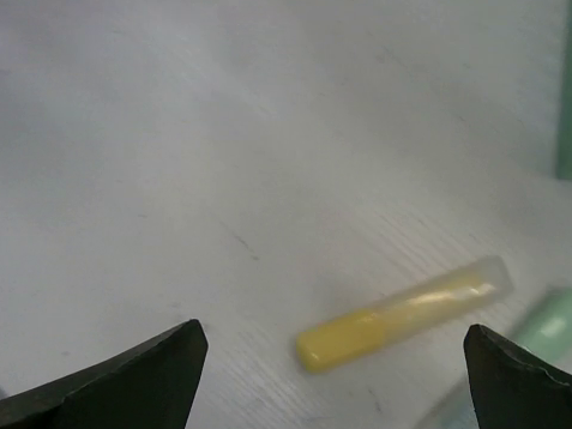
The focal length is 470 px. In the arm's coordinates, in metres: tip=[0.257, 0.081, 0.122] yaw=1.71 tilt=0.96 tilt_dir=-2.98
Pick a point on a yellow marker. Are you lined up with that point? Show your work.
Yellow marker: at (357, 333)
Going straight down, the gripper lands at: (348, 326)
Error right in the image ≈ 0.005 m
Error up in the image ≈ -0.004 m
Image right, in the arm's axes = (cos(yaw), sin(yaw)) = (cos(1.71), sin(1.71)) = (-0.139, 0.990)
Image up, in the arm's axes = (-sin(yaw), cos(yaw)) = (-0.990, -0.139)
Move = error right * image right + error up * image up = 0.005 * (-0.139, 0.990) + (-0.004) * (-0.990, -0.139) = (0.003, 0.006) m
New position = tip + move = (0.257, 0.081) + (0.003, 0.006) = (0.260, 0.087) m
Distance to move = sqrt(0.003^2 + 0.006^2) = 0.007 m
Lined up (within 0.02 m)? 0.007 < 0.02, so yes
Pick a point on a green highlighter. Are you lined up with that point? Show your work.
Green highlighter: at (565, 316)
Going straight down, the gripper lands at: (348, 326)
Error right in the image ≈ 0.115 m
Error up in the image ≈ 0.006 m
Image right, in the arm's axes = (cos(yaw), sin(yaw)) = (cos(1.71), sin(1.71)) = (-0.139, 0.990)
Image up, in the arm's axes = (-sin(yaw), cos(yaw)) = (-0.990, -0.139)
Move = error right * image right + error up * image up = 0.115 * (-0.139, 0.990) + 0.006 * (-0.990, -0.139) = (-0.022, 0.113) m
New position = tip + move = (0.257, 0.081) + (-0.022, 0.113) = (0.235, 0.194) m
Distance to move = sqrt((-0.022)^2 + 0.113^2) = 0.115 m
Lined up (within 0.02 m)? 0.115 >= 0.02, so no
